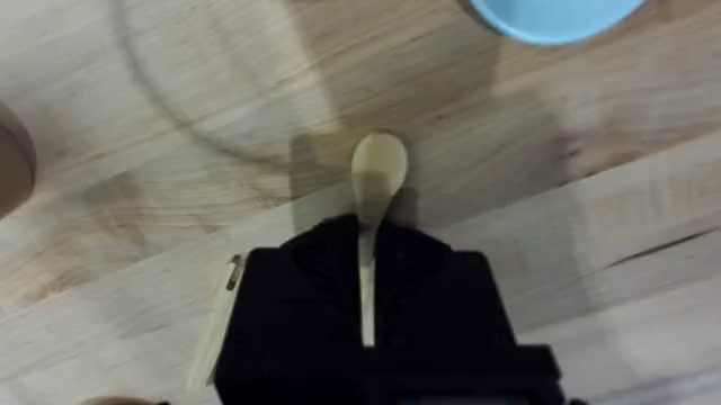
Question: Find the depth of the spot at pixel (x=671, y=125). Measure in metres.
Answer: 0.184 metres.

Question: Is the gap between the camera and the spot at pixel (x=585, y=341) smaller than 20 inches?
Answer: Yes.

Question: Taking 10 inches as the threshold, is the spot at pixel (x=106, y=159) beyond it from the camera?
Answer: No.

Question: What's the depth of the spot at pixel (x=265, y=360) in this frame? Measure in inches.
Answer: 4.2 inches.

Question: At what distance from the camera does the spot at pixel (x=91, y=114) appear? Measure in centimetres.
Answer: 17.7 centimetres.

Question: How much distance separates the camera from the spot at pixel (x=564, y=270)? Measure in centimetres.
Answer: 22.5 centimetres.

